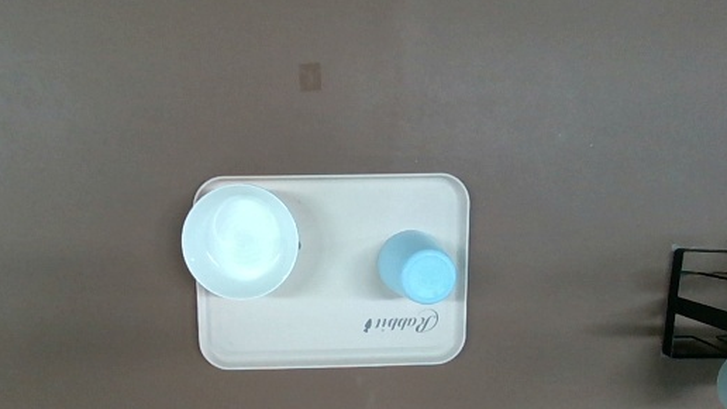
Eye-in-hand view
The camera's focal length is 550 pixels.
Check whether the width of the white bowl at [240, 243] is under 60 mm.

Nope.

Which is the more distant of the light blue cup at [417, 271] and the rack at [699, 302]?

The rack is more distant.

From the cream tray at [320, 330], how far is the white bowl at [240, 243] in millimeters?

Estimated: 138 mm.

